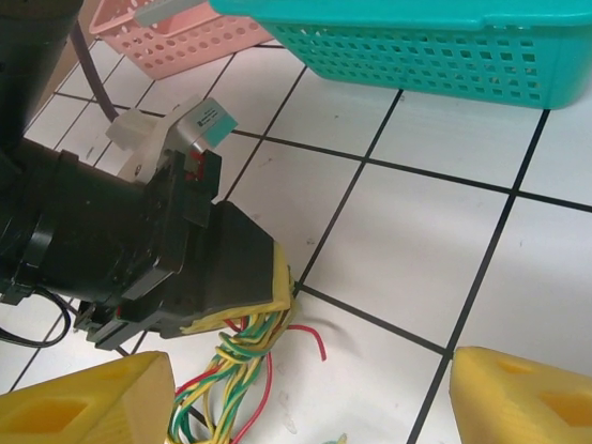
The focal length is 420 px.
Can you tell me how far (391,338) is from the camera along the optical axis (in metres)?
0.23

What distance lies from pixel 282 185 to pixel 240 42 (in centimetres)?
18.3

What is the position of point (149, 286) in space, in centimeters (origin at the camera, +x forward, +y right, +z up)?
(16.0, -5.5, -2.4)

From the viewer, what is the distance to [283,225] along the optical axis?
0.30 m

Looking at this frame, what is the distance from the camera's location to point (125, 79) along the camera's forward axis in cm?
51.4

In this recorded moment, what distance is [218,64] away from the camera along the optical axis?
437 mm

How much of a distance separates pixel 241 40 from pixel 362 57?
179 mm

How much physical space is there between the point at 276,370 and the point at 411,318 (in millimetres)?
87

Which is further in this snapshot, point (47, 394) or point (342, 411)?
point (342, 411)

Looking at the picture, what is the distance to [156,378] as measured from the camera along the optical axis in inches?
3.43

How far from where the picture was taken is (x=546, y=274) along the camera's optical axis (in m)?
0.21

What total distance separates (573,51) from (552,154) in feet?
0.22

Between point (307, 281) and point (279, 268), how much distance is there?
2.21 inches

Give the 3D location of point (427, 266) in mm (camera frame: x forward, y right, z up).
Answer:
(244, 76, -26)

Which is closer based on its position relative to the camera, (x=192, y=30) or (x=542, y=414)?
(x=542, y=414)

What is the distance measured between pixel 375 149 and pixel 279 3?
0.11 m

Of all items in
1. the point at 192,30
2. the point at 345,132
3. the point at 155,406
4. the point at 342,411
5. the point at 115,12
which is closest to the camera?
the point at 155,406

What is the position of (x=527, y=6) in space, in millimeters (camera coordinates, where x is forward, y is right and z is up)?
(164, 92, 85)

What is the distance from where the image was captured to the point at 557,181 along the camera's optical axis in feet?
0.76

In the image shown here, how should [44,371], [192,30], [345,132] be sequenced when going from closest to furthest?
1. [345,132]
2. [44,371]
3. [192,30]

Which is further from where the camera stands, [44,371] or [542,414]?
[44,371]

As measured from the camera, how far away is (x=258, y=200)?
1.068 feet

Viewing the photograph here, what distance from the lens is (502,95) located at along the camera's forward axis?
25.4 centimetres
